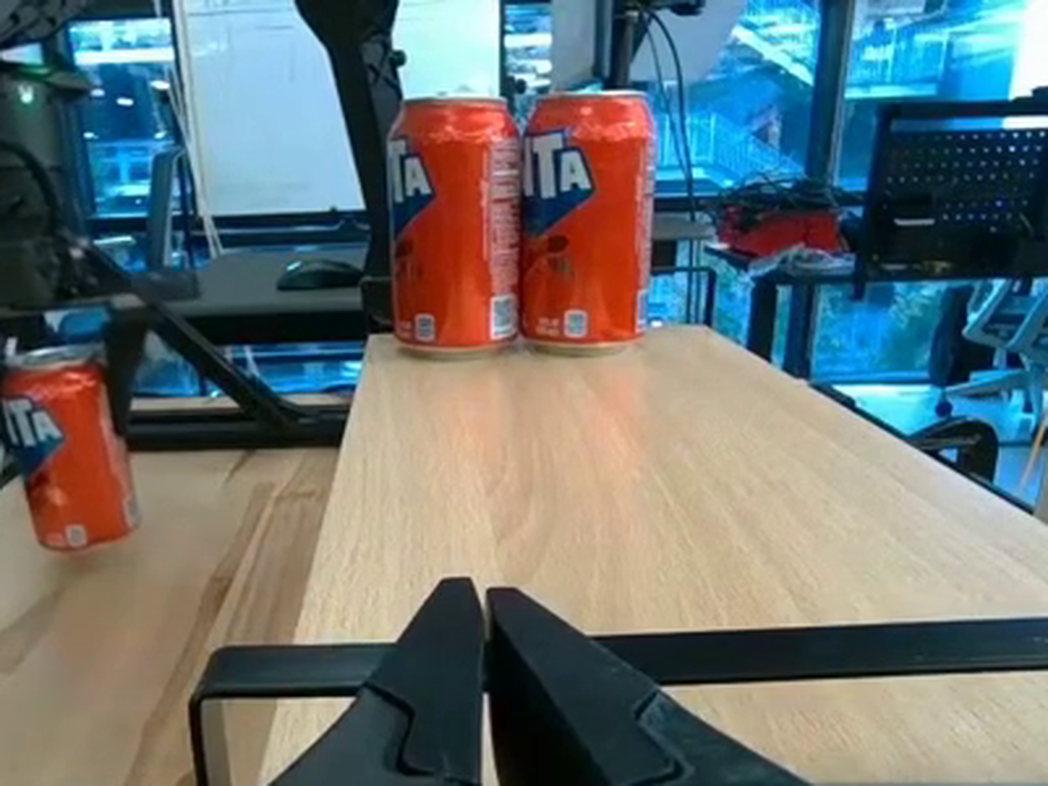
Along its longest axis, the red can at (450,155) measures 117 mm.
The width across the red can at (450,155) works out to 60 mm.
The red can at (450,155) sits 390 mm from the camera.
